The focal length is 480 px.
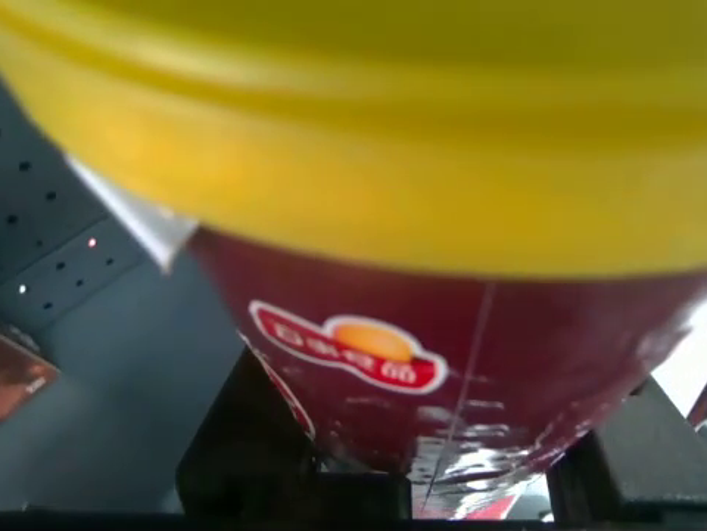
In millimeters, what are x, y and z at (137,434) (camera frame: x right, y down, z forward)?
(-135, 106, 317)

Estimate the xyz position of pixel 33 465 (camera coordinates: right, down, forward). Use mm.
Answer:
(-194, 121, 310)

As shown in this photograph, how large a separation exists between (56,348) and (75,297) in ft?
0.123

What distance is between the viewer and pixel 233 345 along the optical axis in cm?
34.5

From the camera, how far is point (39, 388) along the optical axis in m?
0.332

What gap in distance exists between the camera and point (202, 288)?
37.2 cm

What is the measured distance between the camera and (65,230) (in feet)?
1.085

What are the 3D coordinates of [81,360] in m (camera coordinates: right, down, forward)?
(-0.185, 0.065, 0.347)

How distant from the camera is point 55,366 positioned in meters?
0.337

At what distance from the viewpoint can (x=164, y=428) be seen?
12.54 inches

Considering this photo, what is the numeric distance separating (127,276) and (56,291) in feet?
0.153

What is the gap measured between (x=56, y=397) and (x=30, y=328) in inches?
2.17

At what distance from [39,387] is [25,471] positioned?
51 mm

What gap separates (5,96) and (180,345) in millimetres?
175

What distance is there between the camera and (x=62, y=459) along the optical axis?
31.1cm

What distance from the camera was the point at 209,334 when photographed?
35.2cm

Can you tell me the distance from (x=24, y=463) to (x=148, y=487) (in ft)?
0.260

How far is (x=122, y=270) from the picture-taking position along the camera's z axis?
381 millimetres
